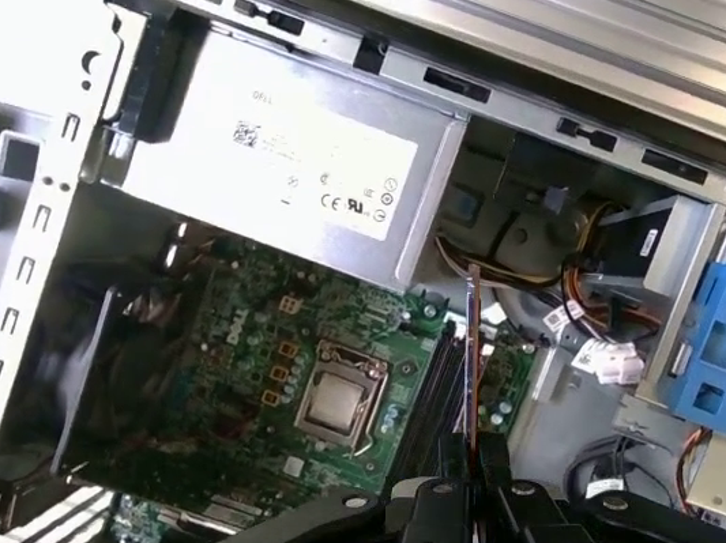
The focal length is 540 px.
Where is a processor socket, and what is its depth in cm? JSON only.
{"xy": [349, 380], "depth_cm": 37.2}
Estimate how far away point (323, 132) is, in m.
0.224
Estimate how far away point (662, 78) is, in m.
0.202
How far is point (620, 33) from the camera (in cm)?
20.1
